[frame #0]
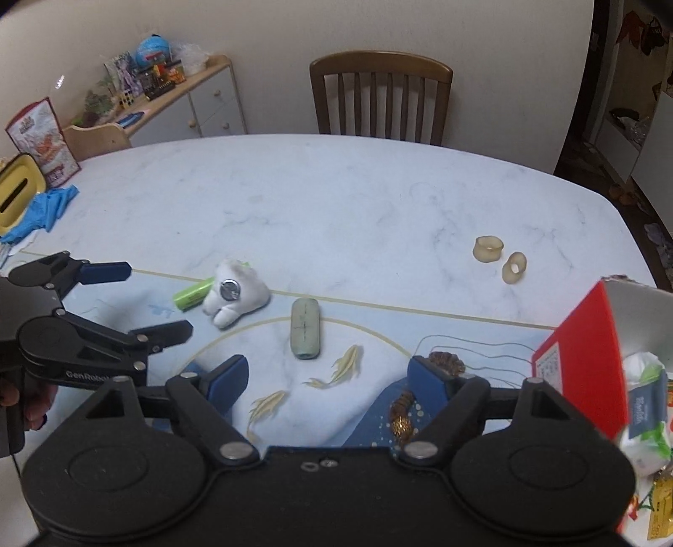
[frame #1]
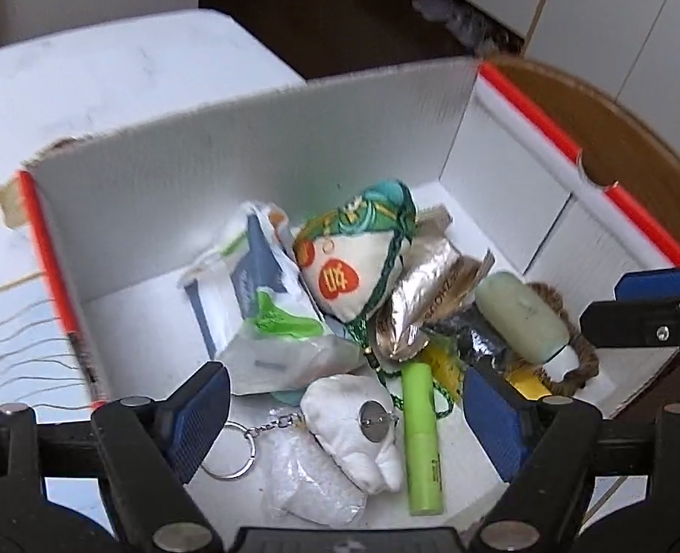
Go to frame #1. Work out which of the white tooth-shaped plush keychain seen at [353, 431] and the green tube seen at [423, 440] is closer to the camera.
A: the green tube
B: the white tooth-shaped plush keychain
B
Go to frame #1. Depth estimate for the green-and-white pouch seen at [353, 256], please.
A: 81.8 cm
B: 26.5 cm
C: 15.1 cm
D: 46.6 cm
B
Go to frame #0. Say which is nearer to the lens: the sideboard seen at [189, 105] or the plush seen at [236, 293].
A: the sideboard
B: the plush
B
